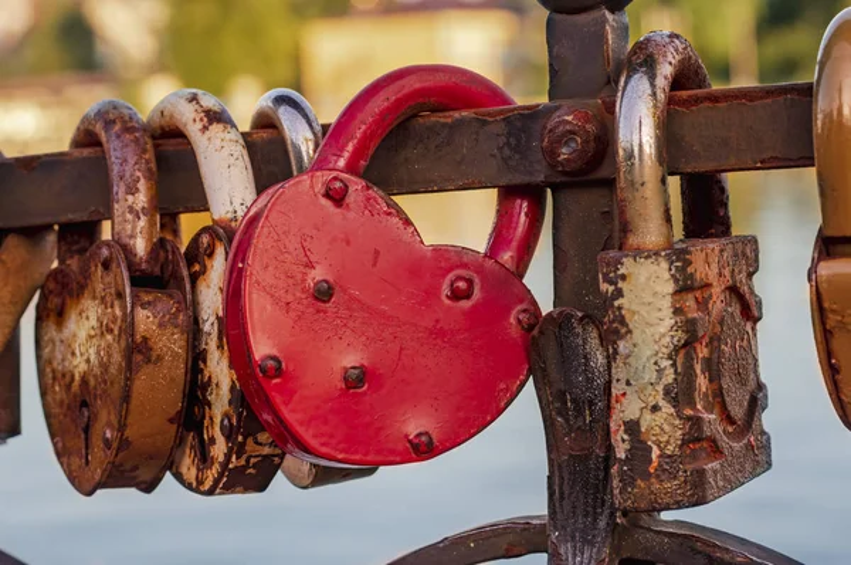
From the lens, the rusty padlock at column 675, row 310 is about 0.531 metres away.
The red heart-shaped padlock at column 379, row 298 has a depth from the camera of 0.559 metres.
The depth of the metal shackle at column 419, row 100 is 0.588 metres.
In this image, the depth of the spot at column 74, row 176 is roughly 0.656 metres.
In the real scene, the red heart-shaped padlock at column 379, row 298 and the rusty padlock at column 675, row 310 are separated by 0.068 metres, point to point.
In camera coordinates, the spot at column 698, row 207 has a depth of 0.592 metres.
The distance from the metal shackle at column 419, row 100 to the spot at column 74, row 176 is 0.113 metres.
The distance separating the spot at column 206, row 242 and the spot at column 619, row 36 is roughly 0.113 metres.
